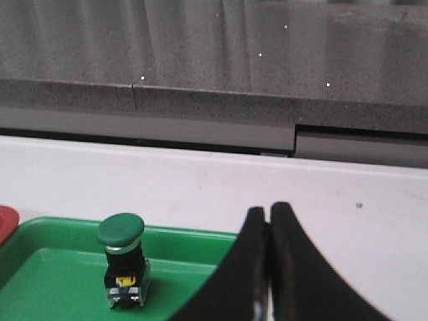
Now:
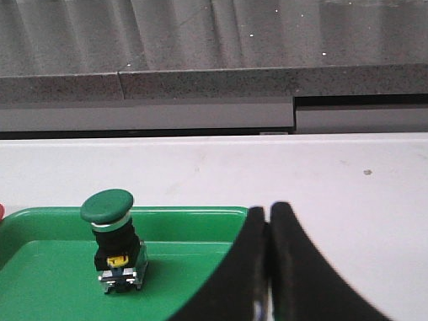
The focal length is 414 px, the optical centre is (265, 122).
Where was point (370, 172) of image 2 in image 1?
[361, 205]
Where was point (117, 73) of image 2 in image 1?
[131, 86]
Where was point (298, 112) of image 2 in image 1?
[299, 137]
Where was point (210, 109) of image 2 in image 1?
[215, 126]
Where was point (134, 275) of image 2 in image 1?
[138, 294]
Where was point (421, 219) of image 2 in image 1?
[404, 259]
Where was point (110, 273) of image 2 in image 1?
[117, 290]
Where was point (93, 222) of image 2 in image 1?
[107, 245]
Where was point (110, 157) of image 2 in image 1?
[118, 165]
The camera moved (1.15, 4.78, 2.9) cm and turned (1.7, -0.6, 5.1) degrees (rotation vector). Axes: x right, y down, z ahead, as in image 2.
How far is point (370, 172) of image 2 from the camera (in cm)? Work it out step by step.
Same point in image 1: (361, 205)
Lens distortion: small
Without the rotation = (361, 205) rotated by (-1.7, 0.6, -5.1) degrees = (374, 209)
Shift in y = 209 − 172 = 37 px
Pixels from centre = 209 − 122 = 87 px
Depth = (focal length × move down − pixels from centre × move ahead) / shift = (414 × 4.78 − 87 × 2.9) / 37 = (1978.92 − 252.3) / 37 = 1726.62 / 37 = 46.7 cm
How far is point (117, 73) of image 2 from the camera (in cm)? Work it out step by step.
Same point in image 1: (131, 86)
Lens distortion: small
Without the rotation = (131, 86) rotated by (-1.7, 0.6, -5.1) degrees = (134, 110)
Shift in y = 110 − 73 = 37 px
Pixels from centre = 110 − 122 = -12 px
Depth = (focal length × move down − pixels from centre × move ahead) / shift = (414 × 4.78 − (-12) × 2.9) / 37 = (1978.92 − (-34.8)) / 37 = 2013.72 / 37 = 54.4 cm
